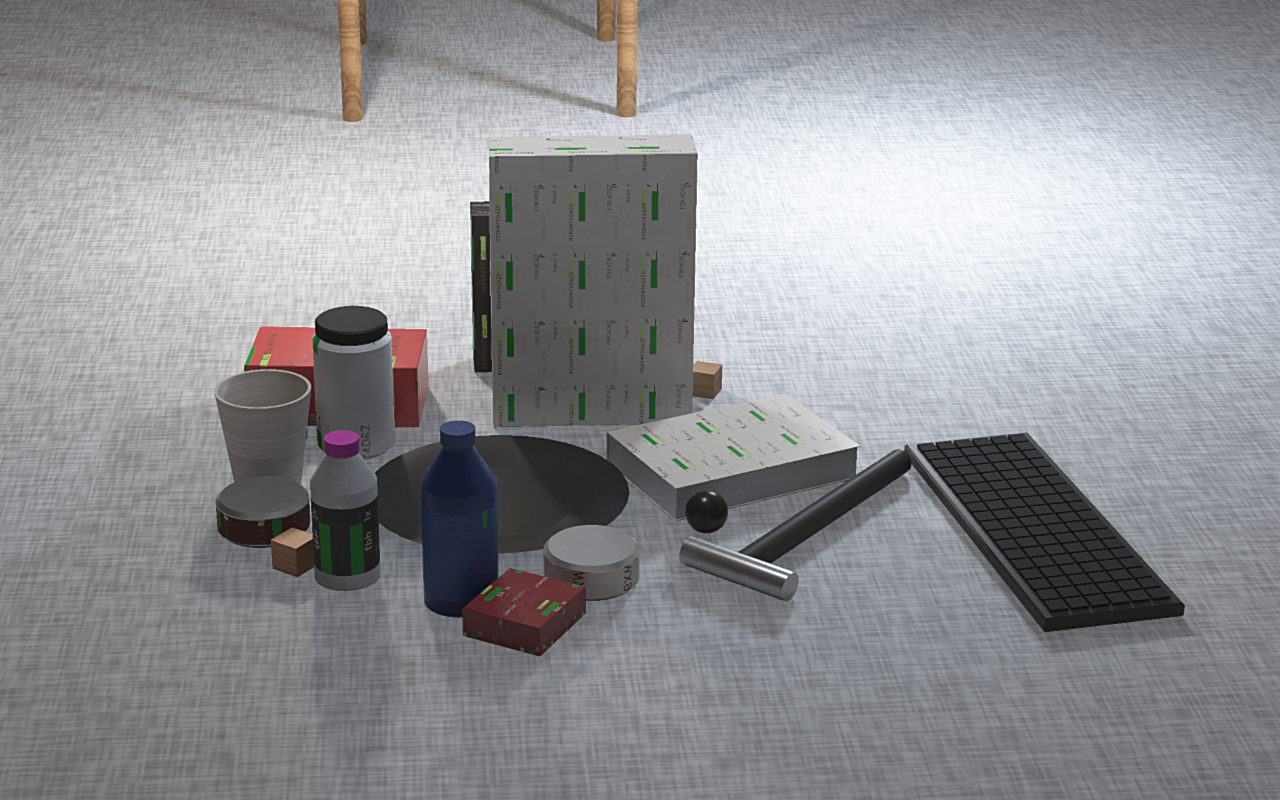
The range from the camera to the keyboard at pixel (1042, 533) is 2.20 m.
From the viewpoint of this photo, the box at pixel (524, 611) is 2.04 m away.
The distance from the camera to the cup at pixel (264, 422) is 2.25 m.
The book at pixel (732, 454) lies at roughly 2.31 m from the camera.
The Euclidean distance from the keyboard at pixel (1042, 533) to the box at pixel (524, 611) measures 0.49 m.
